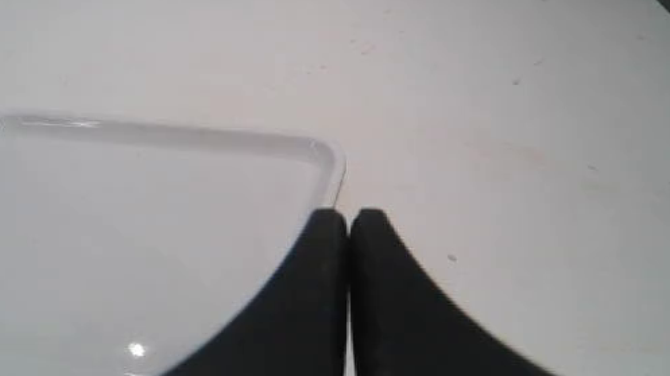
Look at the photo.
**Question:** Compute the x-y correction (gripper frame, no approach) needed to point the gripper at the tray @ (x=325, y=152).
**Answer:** 6mm left and 100mm down.

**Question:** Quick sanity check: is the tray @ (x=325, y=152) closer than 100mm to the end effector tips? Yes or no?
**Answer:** No.

